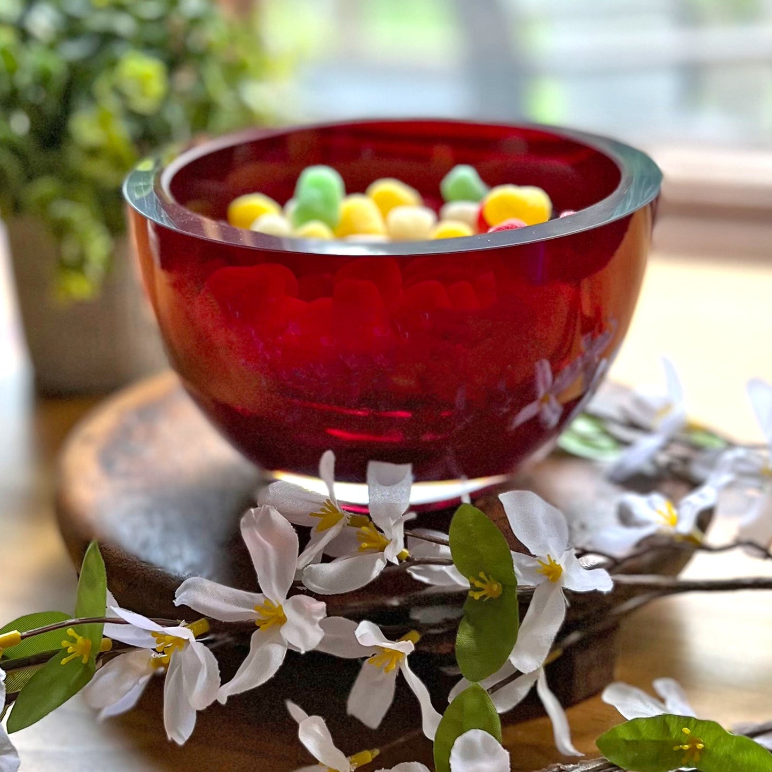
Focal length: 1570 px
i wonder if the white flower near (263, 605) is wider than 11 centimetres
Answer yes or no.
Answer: no
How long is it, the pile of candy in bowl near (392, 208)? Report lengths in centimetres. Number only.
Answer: 11.2
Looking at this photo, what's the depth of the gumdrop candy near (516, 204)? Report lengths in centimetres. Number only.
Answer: 48.3
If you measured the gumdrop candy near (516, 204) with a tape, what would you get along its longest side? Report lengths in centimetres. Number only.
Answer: 2.1
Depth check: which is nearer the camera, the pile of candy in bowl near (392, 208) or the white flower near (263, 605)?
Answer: white flower
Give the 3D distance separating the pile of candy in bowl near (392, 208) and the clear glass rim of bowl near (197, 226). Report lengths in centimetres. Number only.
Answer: 11.9
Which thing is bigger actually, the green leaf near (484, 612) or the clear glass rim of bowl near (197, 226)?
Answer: clear glass rim of bowl
